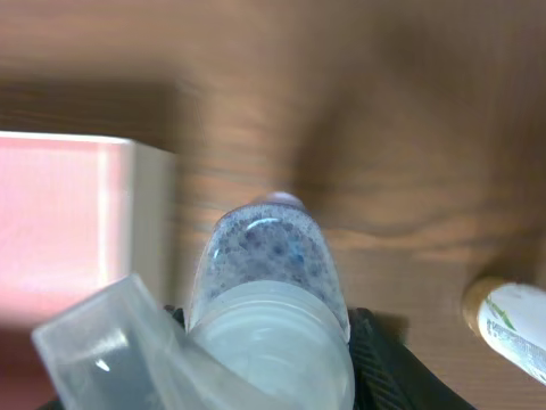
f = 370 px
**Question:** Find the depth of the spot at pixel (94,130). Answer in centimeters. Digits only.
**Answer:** 29.1

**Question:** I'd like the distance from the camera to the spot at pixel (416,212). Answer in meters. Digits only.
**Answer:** 0.287

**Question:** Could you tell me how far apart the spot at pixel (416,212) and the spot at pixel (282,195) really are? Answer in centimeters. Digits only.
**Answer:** 10.4

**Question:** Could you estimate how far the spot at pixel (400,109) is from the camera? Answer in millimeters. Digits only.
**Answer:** 285

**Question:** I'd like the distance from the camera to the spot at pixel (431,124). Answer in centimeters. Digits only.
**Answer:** 28.5

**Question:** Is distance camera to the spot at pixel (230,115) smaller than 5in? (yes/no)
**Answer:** no

